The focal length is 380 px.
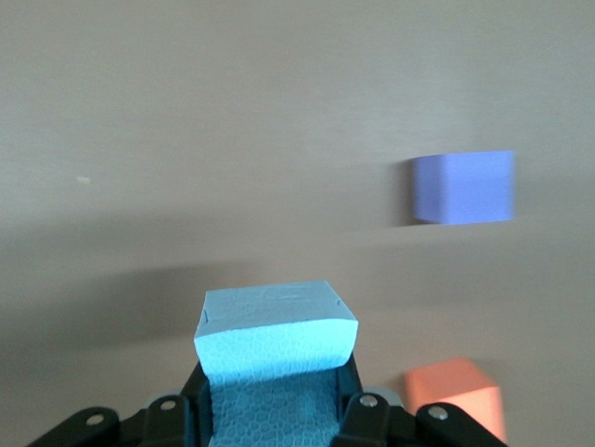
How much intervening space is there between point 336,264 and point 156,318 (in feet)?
0.58

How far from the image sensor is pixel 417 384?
38.4cm

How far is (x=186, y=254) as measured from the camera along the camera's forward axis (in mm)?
353

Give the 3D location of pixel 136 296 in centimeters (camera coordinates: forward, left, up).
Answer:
(35.4, 14.9, -6.8)

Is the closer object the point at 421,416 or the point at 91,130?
the point at 421,416

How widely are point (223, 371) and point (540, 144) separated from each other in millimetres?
380

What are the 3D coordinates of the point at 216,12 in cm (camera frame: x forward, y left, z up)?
(32.5, 6.9, 17.8)

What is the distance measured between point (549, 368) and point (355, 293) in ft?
0.80

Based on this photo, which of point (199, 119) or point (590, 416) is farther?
point (590, 416)

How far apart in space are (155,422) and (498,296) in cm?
38.1

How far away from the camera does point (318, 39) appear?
1.103 ft

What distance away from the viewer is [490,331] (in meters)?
0.40

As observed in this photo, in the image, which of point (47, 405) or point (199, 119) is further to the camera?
point (47, 405)

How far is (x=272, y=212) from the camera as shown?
0.36 m

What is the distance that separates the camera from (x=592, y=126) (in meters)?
0.38

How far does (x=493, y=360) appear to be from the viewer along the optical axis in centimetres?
40.4

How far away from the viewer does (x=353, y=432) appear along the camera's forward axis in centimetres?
9.5

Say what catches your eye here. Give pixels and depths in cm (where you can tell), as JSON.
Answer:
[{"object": "light sky-blue block", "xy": [277, 331], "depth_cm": 13.3}, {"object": "orange block", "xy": [454, 395]}]
